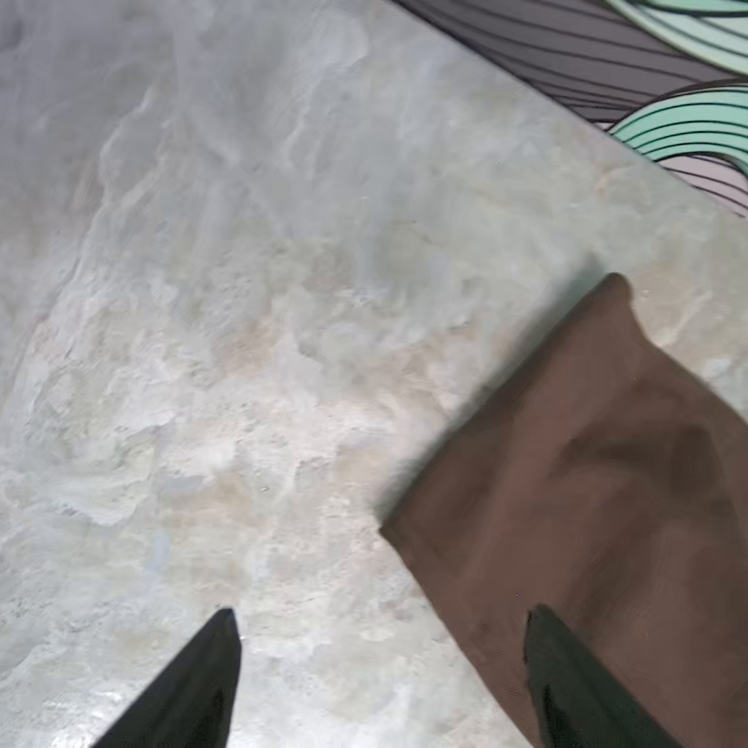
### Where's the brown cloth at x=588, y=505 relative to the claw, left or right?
right

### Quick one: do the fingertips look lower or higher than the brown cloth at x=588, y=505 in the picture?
lower

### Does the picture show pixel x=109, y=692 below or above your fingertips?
below

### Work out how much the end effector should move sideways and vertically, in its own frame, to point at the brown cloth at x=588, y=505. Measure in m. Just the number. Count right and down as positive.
0.127, 0.086

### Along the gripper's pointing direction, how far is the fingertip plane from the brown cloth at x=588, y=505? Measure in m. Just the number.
0.133

